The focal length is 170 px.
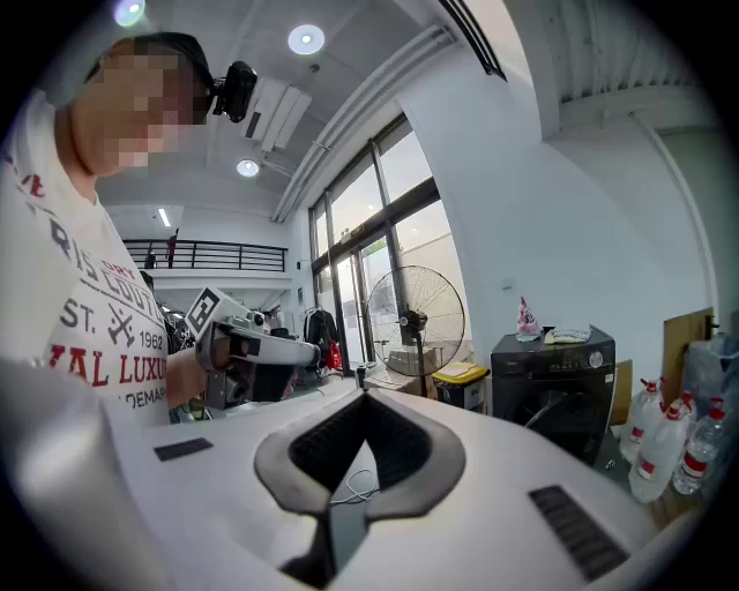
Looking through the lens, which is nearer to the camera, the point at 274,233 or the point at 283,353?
the point at 283,353

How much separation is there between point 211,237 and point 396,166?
15.715 ft

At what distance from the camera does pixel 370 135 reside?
9.014 ft

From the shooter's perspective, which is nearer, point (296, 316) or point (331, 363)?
point (331, 363)

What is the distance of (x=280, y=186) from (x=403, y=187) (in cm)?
417.9

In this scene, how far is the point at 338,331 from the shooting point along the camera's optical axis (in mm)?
3417

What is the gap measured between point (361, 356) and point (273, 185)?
5.371 meters

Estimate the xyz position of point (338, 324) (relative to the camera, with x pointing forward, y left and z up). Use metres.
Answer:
(3.432, 0.615, -0.545)

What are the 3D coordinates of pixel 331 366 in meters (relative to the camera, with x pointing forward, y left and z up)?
(2.931, 0.666, -1.219)

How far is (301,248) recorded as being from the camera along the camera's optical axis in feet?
14.172

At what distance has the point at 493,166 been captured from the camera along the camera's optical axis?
118.3 cm

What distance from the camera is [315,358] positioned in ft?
0.618

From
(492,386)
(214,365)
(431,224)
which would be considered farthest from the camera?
(431,224)

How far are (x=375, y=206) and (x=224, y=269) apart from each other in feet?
13.301

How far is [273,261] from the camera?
15.354ft

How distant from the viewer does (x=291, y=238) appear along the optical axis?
4821 mm

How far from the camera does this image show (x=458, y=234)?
1501 mm
